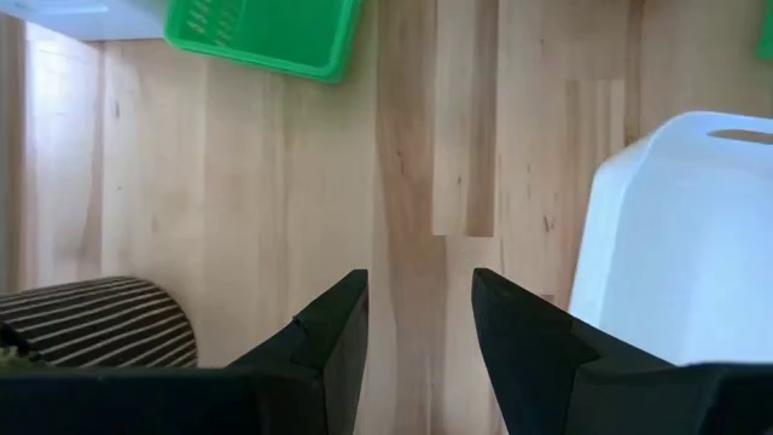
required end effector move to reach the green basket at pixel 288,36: 90 millimetres to the left / 87 millimetres up / 235 millimetres forward
